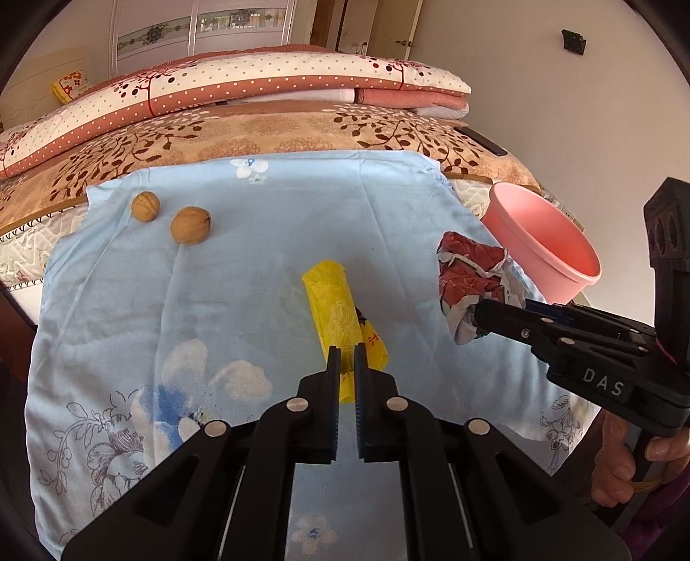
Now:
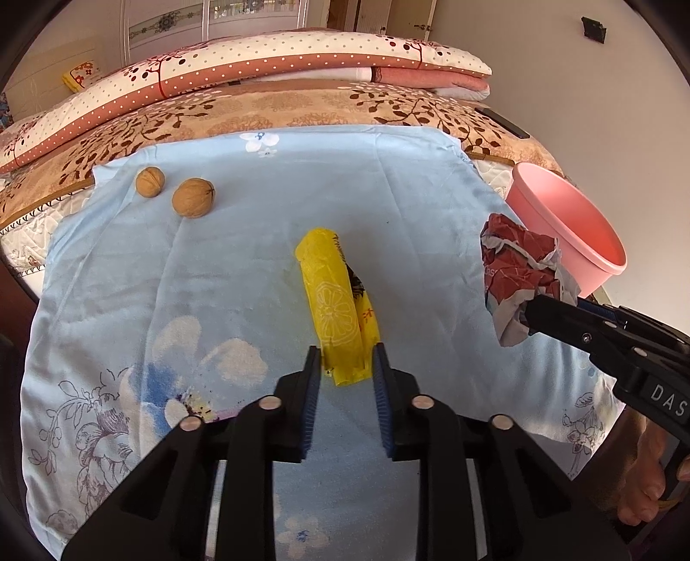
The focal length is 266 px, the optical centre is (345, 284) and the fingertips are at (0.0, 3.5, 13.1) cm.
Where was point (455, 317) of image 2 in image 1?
[436, 335]
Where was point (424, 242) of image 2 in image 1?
[407, 267]
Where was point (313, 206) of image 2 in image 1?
[303, 234]
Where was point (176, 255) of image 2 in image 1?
[177, 281]
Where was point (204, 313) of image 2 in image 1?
[209, 337]
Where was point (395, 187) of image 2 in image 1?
[378, 214]
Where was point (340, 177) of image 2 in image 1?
[327, 205]
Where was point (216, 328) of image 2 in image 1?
[222, 351]
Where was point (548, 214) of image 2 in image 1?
[520, 231]
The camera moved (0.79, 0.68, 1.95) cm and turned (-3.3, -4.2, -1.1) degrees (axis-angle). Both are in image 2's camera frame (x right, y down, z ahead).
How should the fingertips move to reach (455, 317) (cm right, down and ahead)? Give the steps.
Same point in image 1: (436, 335)
Lens distortion: small
With the camera's turn undone = (436, 335) rotated by (3.3, 4.2, 1.1) degrees = (456, 322)
Shift in y = 322 - 317 = 5 px, too small to triangulate
Depth ~ 17.2 cm
Right of the camera ~ 7.6 cm
Down from the camera ~ 2.3 cm
Offset = (right, down, depth) - fingertips = (7.6, 2.3, 17.2) - (0.0, 3.5, 13.1) = (7.6, -1.2, 4.1) cm
Between the fingers? no
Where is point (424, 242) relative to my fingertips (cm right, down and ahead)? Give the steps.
Same point in image 1: (407, 267)
Lens distortion: too large to triangulate
Depth ~ 21.4 cm
Right of the camera ~ 6.6 cm
Down from the camera ~ -3.5 cm
Offset = (right, down, depth) - fingertips = (6.6, -3.5, 21.4) - (0.0, 3.5, 13.1) = (6.6, -7.0, 8.3) cm
Between the fingers? no
